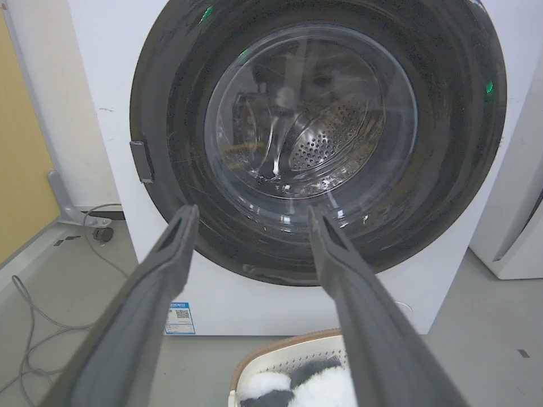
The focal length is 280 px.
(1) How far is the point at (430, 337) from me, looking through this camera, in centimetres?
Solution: 65 cm.
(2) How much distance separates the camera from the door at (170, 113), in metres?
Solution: 0.36 m.
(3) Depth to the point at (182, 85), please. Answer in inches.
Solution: 14 in.
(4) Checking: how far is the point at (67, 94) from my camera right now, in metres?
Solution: 0.84 m.
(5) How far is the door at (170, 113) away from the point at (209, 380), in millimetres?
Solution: 531 mm.
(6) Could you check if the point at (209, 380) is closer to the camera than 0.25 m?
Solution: No.
